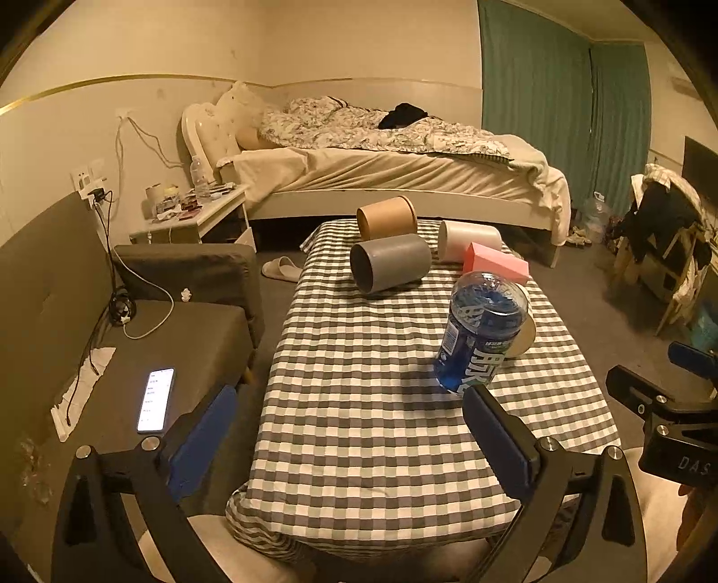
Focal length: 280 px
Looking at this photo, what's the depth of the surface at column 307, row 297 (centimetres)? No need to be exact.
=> Approximately 38 centimetres.
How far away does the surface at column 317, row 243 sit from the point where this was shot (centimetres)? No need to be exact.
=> Approximately 51 centimetres.
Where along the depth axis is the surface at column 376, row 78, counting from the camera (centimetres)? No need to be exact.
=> Approximately 195 centimetres.
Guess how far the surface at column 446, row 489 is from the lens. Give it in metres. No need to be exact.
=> Approximately 0.18 metres.
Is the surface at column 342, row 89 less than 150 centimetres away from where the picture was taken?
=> No.
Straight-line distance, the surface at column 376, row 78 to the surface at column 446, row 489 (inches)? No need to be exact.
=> Approximately 116 inches.
